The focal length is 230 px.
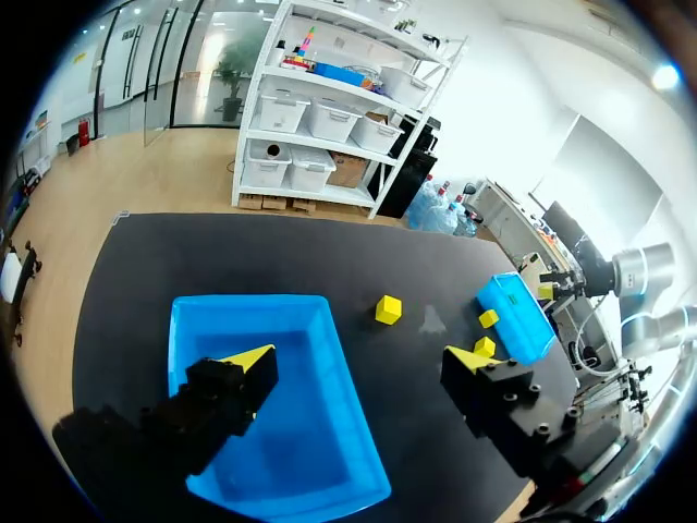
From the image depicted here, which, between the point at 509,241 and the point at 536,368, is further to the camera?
the point at 509,241

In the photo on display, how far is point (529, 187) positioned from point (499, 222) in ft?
3.48

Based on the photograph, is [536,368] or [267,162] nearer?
[536,368]

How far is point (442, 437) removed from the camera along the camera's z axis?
0.806 feet

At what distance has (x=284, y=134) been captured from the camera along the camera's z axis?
3.751ft

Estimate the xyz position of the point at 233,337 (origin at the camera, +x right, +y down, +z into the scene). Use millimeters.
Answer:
(-152, 86, 239)

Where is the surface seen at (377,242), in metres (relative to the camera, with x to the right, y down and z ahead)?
(0.039, -0.050, 0.483)

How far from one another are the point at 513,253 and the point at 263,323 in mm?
3412

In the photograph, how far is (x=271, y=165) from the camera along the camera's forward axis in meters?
1.27

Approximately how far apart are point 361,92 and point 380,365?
140.4cm

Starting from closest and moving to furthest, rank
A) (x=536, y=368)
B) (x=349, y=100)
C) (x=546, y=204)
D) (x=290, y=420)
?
(x=290, y=420)
(x=536, y=368)
(x=349, y=100)
(x=546, y=204)

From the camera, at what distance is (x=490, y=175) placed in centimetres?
260.8

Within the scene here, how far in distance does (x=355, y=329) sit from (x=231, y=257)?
21.7cm

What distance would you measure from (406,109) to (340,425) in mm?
1602

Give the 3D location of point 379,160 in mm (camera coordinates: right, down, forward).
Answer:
(144, -738, 1486)

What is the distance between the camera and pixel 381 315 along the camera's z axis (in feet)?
1.11

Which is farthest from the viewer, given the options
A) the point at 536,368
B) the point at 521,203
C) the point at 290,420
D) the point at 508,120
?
the point at 521,203

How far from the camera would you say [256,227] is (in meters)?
0.38

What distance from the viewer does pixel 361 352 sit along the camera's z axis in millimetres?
300

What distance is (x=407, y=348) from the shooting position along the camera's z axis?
1.095 ft

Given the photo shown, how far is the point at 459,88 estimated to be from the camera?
162.4 cm

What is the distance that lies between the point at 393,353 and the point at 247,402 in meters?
0.28

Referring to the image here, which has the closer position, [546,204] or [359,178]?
[359,178]
